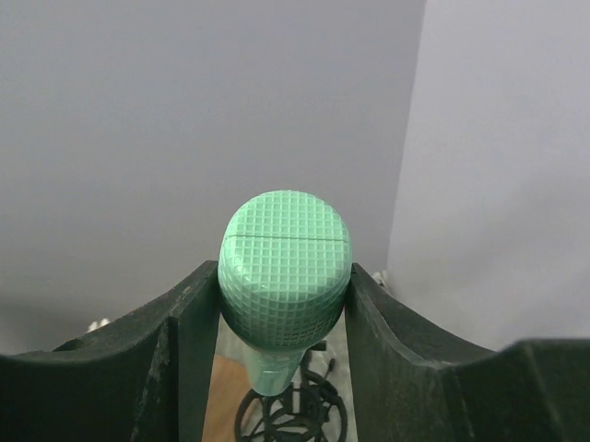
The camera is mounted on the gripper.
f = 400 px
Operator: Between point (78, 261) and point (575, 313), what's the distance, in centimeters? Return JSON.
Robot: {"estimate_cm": 62}
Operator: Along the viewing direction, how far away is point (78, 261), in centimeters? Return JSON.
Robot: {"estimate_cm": 59}
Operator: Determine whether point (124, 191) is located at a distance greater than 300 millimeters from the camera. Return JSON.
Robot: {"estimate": true}
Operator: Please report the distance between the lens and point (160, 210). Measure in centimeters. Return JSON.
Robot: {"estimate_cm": 57}
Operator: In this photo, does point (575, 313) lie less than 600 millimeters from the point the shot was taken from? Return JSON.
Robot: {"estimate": true}
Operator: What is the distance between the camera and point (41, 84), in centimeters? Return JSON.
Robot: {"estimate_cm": 42}
